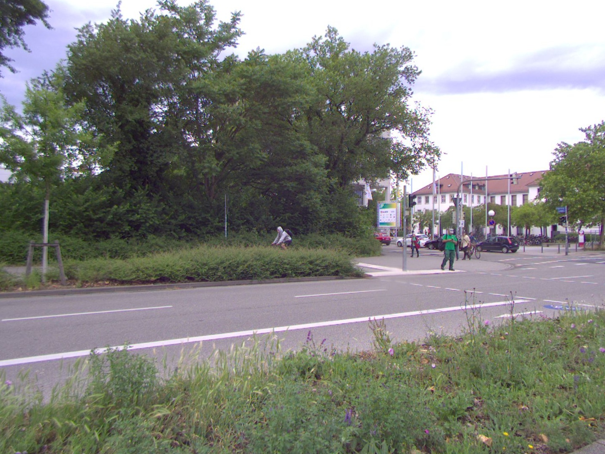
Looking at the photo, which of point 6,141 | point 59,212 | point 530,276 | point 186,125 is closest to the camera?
point 6,141

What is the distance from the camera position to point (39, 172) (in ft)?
32.7

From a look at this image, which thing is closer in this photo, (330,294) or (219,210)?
(330,294)

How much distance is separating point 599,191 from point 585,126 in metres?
6.28

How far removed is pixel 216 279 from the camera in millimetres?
12325

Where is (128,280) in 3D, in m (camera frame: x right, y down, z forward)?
(-4.83, 1.41, 11.35)

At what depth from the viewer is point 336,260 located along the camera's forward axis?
14.9m

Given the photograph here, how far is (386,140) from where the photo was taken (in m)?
34.5

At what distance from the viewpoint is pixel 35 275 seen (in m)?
10.7

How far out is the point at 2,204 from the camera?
15.5m

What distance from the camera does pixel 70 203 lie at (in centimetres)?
1641

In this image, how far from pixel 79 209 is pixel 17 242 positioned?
2516mm

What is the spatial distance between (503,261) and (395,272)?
34.4 feet

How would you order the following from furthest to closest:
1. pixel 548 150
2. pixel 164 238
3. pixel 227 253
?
pixel 548 150, pixel 164 238, pixel 227 253

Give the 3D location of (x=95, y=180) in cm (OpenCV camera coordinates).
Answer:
(-929, -199, 1827)

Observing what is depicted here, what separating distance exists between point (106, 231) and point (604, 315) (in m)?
17.5

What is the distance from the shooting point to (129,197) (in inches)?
735

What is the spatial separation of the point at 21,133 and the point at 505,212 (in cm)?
5854

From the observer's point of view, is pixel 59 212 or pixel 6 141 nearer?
pixel 6 141

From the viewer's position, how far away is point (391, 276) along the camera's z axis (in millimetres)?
14403

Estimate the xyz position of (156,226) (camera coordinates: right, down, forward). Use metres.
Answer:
(-6.91, -0.03, 19.40)

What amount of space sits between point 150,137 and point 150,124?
1.31 meters

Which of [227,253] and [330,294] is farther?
[227,253]
